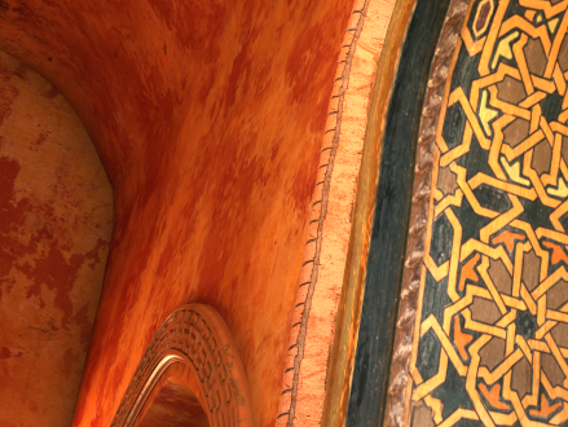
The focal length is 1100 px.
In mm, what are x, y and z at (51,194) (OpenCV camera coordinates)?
(-1450, -94, 7421)

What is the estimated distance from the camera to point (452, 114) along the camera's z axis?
10.5 feet

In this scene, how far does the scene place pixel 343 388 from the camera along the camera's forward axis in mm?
2797

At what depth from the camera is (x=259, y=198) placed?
3995 mm

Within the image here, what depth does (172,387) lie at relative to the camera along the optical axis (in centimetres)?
469

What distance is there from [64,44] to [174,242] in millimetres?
2360

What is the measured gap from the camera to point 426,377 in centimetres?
289

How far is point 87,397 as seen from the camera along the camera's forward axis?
657 centimetres

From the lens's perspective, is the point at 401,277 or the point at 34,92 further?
the point at 34,92

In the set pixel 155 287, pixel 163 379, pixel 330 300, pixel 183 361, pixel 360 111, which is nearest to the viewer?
pixel 330 300

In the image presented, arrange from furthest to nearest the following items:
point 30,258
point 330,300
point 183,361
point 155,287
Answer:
point 30,258, point 155,287, point 183,361, point 330,300

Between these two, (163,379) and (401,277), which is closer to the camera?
(401,277)

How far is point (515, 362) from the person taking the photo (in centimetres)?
300

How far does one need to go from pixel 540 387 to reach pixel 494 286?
1.03 feet

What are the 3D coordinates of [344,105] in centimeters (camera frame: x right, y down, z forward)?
(16, -29, 312)

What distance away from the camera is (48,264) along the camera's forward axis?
725cm

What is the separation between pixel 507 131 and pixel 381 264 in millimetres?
624

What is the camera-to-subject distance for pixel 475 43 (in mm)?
3246

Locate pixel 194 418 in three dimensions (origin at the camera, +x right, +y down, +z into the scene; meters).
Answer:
(-0.38, 0.90, 4.90)

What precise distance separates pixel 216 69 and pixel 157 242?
0.93m

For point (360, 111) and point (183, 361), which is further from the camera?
point (183, 361)

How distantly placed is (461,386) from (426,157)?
26.2 inches

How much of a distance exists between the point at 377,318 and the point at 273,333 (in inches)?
21.3
